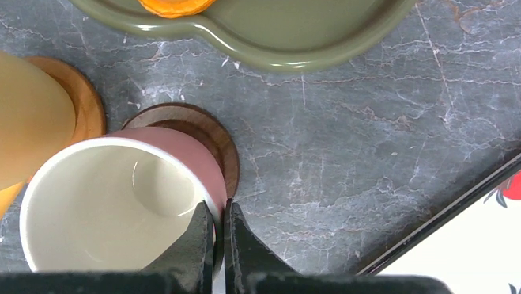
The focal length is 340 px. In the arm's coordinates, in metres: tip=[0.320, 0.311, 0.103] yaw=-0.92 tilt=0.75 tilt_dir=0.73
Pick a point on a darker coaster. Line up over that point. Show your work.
Darker coaster: at (185, 118)
Where the gripper would land: (230, 179)
Offset right in the image ≈ -0.030 m
Offset up in the image ≈ 0.039 m
Image right, in the arm's axes = (cos(yaw), sin(yaw)) = (cos(-0.92), sin(-0.92)) = (0.606, -0.796)
Image up, in the arm's axes = (-sin(yaw), cos(yaw)) = (0.796, 0.606)
Move = offset right × image right + offset up × image up = -0.030 × (0.606, -0.796) + 0.039 × (0.796, 0.606) = (0.013, 0.048) m
Target = tip + move = (0.320, 0.311) + (0.013, 0.048) = (0.333, 0.359) m
Length of the move = √(0.013² + 0.048²) = 0.050 m
Already lined up (within 0.02 m)? 0.050 ≥ 0.02, so no
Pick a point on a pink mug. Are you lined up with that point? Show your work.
Pink mug: at (115, 193)
Where the gripper would land: (230, 179)
Offset right in the image ≈ -0.061 m
Offset up in the image ≈ -0.001 m
Image right, in the arm's axes = (cos(yaw), sin(yaw)) = (cos(-0.92), sin(-0.92)) = (0.606, -0.796)
Image up, in the arm's axes = (-sin(yaw), cos(yaw)) = (0.796, 0.606)
Move = offset right × image right + offset up × image up = -0.061 × (0.606, -0.796) + (-0.001) × (0.796, 0.606) = (-0.038, 0.048) m
Target = tip + move = (0.320, 0.311) + (-0.038, 0.048) = (0.282, 0.359) m
Length of the move = √((-0.038)² + 0.048²) = 0.061 m
Lined up (within 0.02 m)? 0.061 ≥ 0.02, so no
